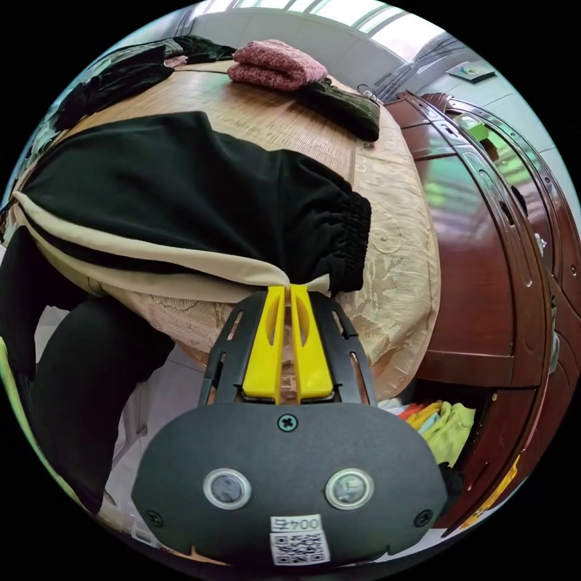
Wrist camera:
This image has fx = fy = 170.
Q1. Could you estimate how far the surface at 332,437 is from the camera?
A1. Roughly 0.041 metres.

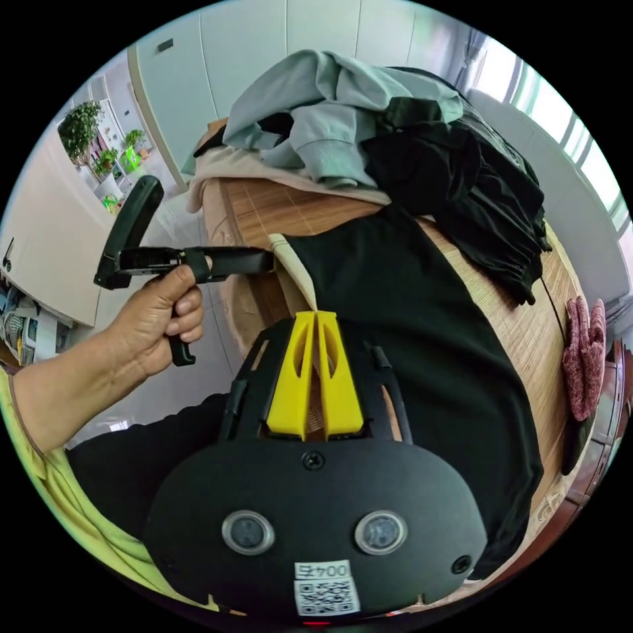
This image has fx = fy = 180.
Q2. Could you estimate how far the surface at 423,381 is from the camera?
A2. Roughly 0.225 metres.

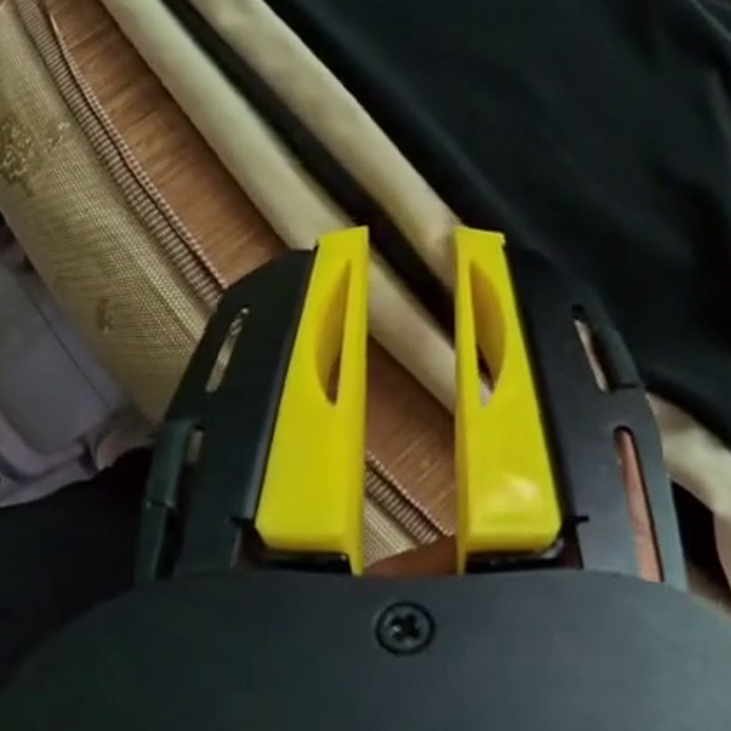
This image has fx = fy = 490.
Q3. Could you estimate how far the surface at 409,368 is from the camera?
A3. Roughly 0.204 metres.

